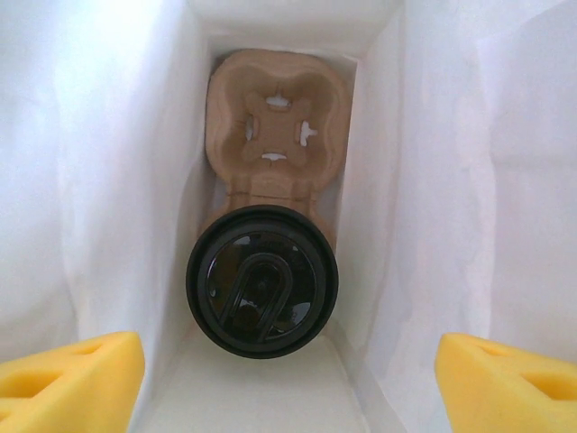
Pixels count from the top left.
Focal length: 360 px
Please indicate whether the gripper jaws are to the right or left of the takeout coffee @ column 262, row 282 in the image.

right

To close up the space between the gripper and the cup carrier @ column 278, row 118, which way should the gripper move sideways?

left

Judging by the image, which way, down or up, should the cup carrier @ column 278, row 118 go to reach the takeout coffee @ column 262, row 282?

down

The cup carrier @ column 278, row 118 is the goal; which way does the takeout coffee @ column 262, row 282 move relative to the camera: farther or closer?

farther

